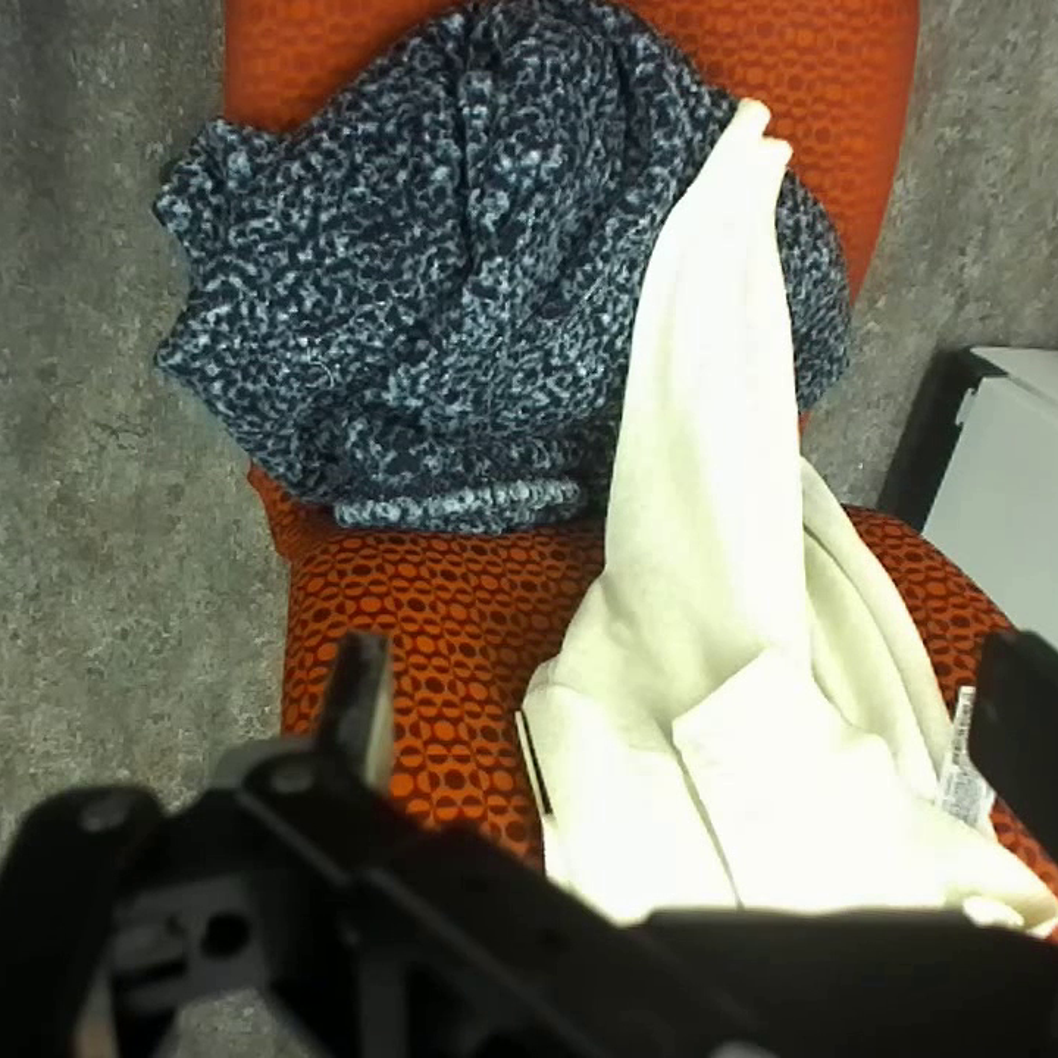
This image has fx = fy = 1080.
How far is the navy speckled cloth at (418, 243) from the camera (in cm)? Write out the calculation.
Physical size ≈ 30.8 cm
Edge pixels: (179, 165), (633, 314)
Size in the image = √((633 - 179)² + (314 - 165)²) = 478 px
Depth = focal length · physical size / size in the image = 1080 · 30.8 / 478 = 69.6 cm
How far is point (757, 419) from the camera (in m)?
0.681
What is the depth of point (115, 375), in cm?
130.9
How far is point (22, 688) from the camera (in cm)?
149.9
